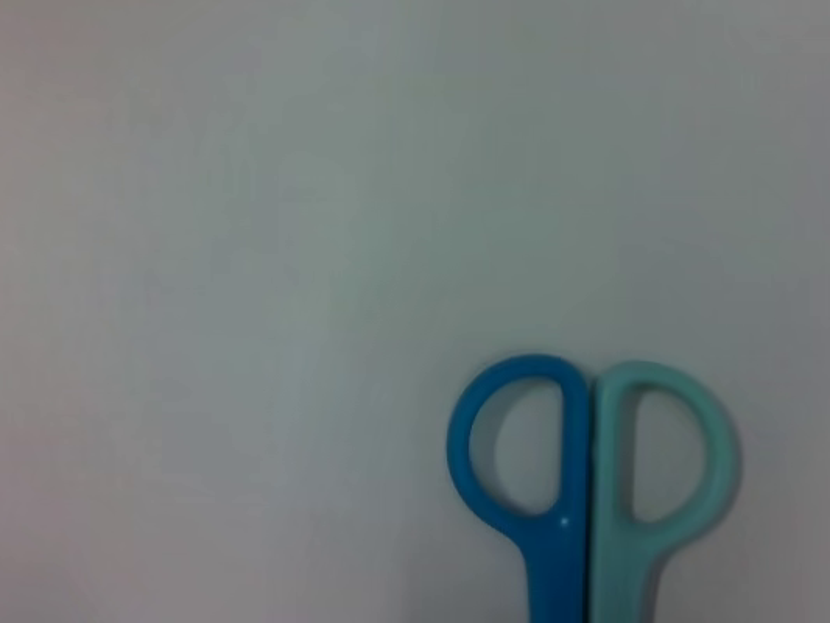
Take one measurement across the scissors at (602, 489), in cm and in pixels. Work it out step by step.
True span: about 5.3 cm
Edges: (457, 489), (735, 489)
Span in the image = 735 - 457 = 278 px
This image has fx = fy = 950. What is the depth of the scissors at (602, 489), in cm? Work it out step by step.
Depth = focal length * true span / span in the image = 950 * 5.3 / 278 = 18.1 cm
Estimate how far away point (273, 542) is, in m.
0.191
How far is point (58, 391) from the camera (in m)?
0.195
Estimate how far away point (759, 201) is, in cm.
18.9
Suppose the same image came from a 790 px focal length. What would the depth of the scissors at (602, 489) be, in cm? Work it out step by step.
Depth = focal length * true span / span in the image = 790 * 5.3 / 278 = 15.1 cm
